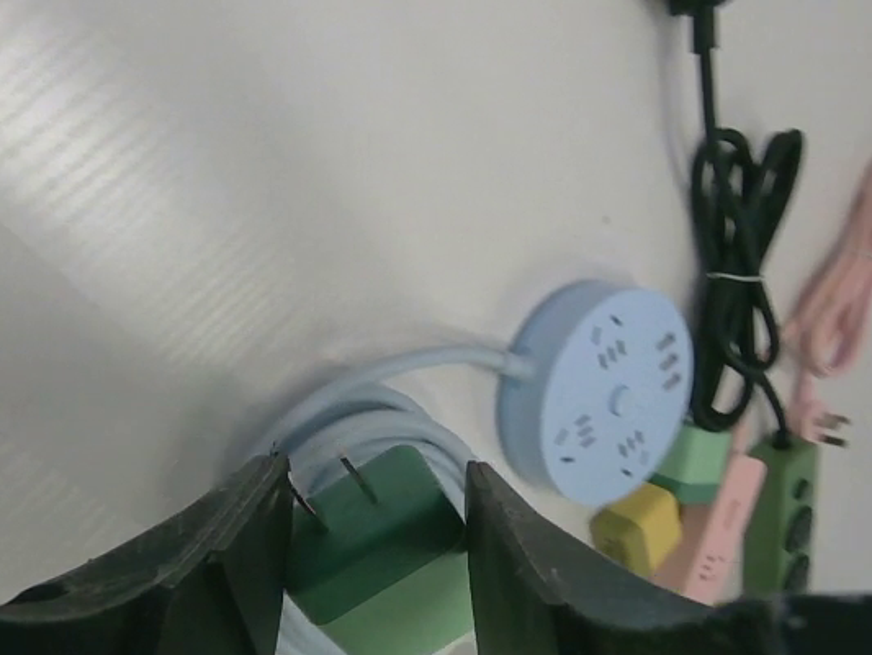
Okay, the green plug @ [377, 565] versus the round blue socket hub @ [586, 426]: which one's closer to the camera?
the green plug
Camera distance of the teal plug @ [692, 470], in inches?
14.3 inches
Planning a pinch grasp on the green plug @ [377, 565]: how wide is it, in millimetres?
40 millimetres
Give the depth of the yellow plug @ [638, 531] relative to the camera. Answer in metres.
0.348 metres
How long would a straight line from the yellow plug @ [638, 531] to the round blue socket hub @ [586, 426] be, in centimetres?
8.8 centimetres
